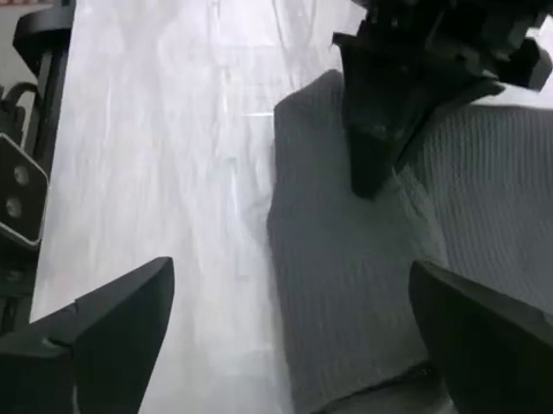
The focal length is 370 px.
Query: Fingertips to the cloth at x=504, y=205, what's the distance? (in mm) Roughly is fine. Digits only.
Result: 161
